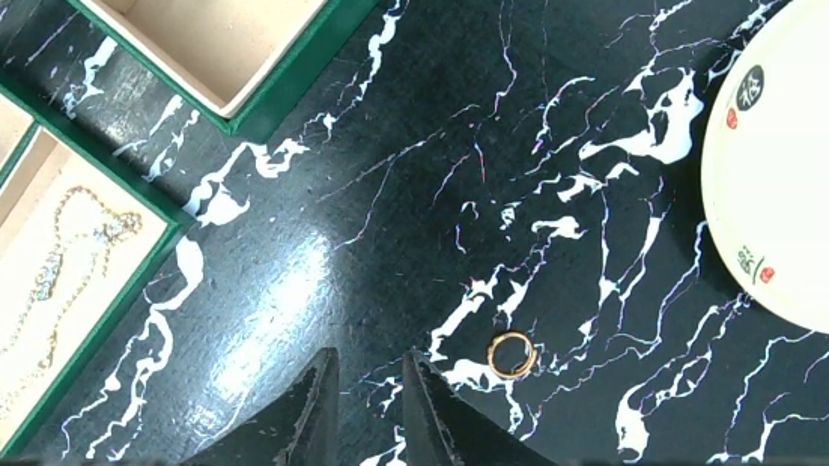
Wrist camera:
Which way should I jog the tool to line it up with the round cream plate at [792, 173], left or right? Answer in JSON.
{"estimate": "right"}
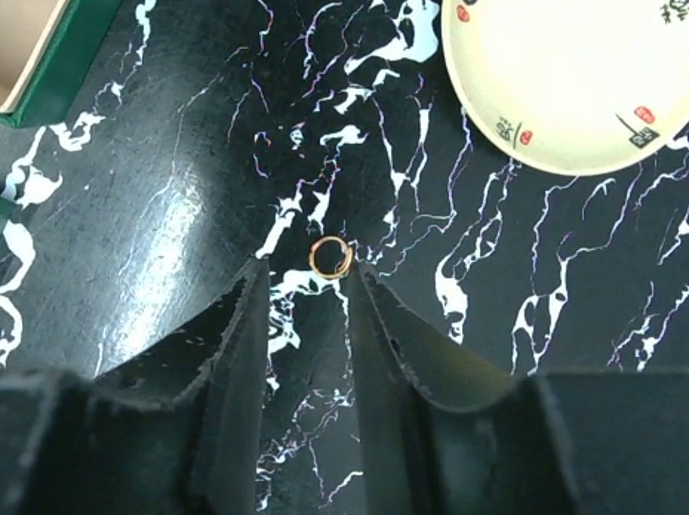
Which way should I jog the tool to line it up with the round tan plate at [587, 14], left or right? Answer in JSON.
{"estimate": "right"}
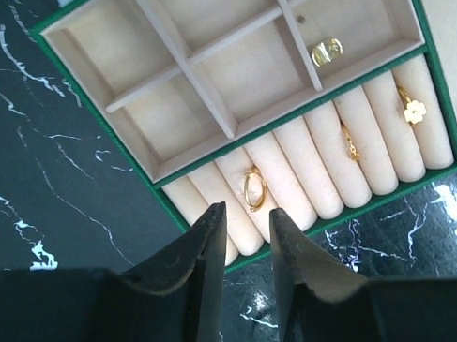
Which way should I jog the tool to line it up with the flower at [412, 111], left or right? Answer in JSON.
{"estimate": "right"}
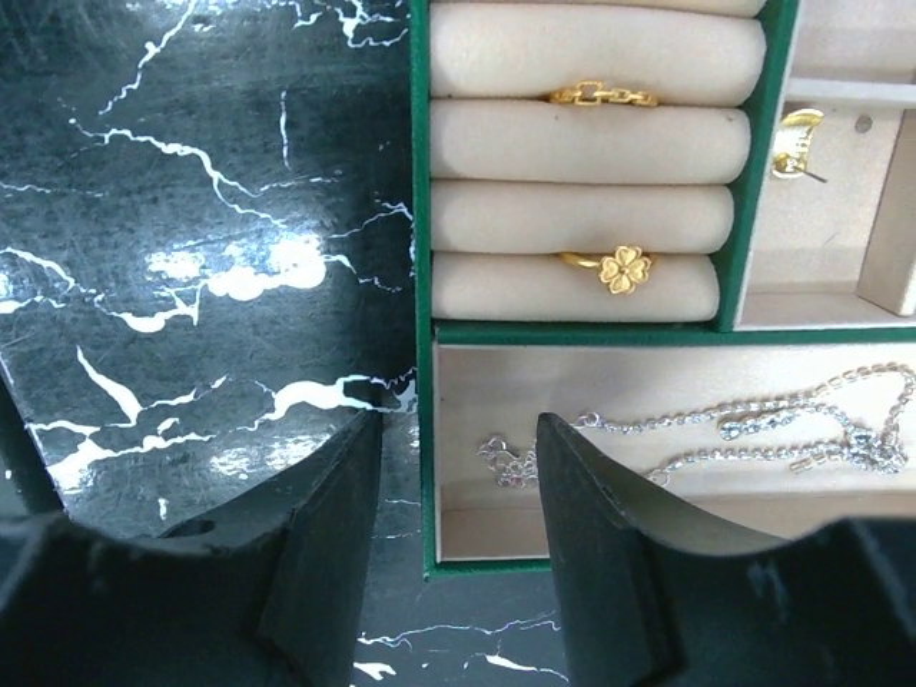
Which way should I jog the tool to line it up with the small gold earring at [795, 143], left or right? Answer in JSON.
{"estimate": "right"}
